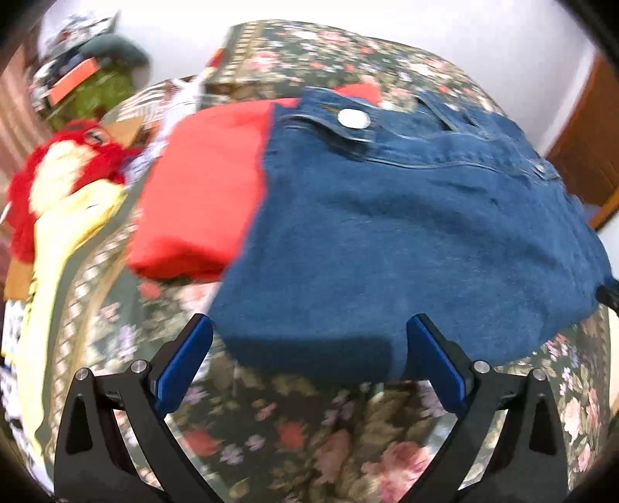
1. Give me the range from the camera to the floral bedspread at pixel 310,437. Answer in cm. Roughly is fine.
Roughly 12 cm from the viewpoint.
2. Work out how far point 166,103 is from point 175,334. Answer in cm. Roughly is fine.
roughly 77 cm
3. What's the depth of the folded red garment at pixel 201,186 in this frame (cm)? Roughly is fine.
Roughly 16 cm.
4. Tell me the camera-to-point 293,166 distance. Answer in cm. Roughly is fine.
It's roughly 15 cm from the lens.
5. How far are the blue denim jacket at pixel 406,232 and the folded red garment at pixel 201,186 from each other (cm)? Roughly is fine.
Looks like 15 cm.
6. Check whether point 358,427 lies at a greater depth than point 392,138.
no
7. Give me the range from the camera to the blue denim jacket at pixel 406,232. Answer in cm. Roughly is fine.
Somewhere near 14 cm.
